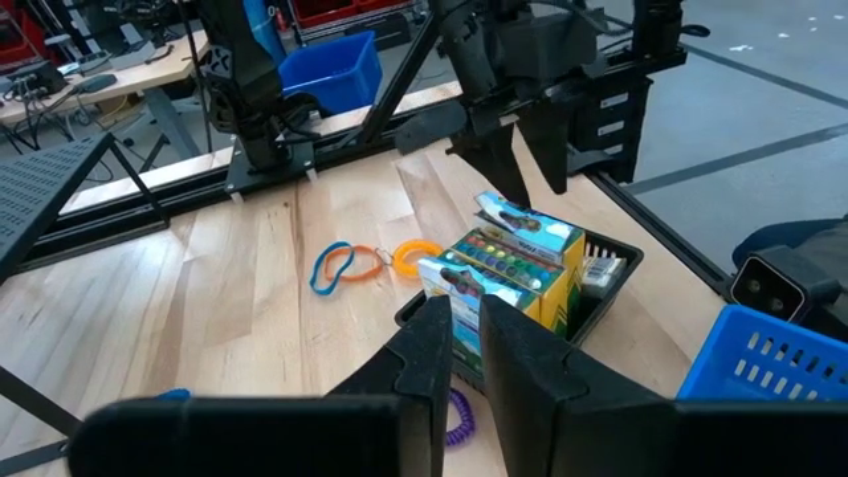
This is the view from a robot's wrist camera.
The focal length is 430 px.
The distance from the gripper fingertips to the black tray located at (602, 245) is what?
Answer: The gap is 25.3 centimeters.
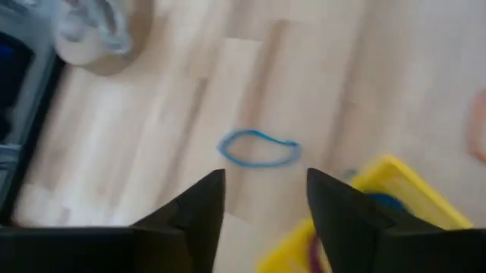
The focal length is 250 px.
The distance from the gripper fingertips to the yellow tray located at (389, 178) is what?
Answer: The gap is 9.6 centimeters.
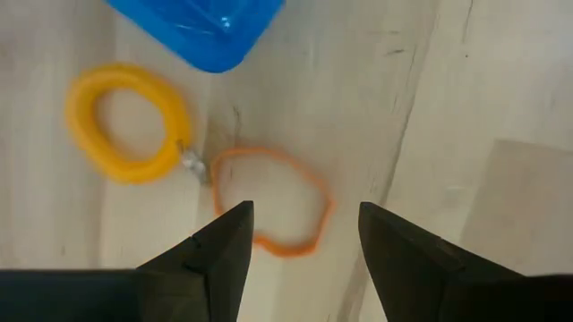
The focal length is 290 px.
The distance from the gripper fingertips to the blue tray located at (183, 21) is what?
Answer: The gap is 7.4 centimeters.
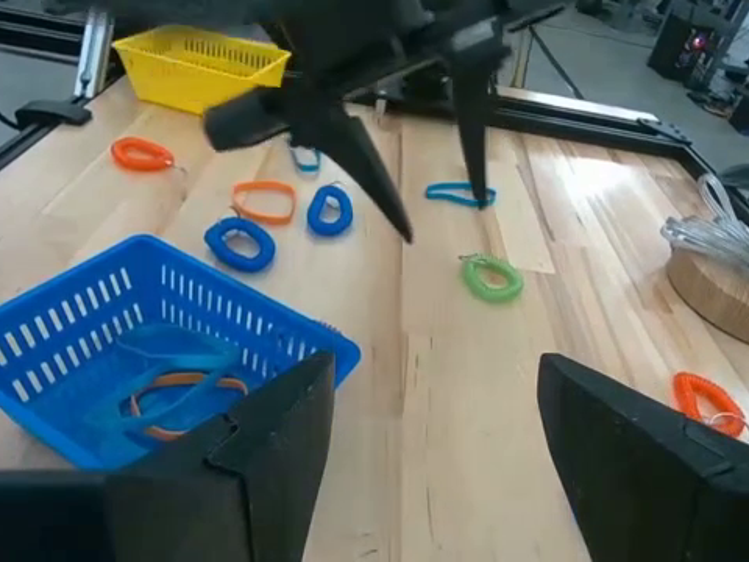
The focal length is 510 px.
The distance from the gripper fingertips to the blue slotted plastic tray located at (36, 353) is what?
Answer: The gap is 24.1 centimeters.
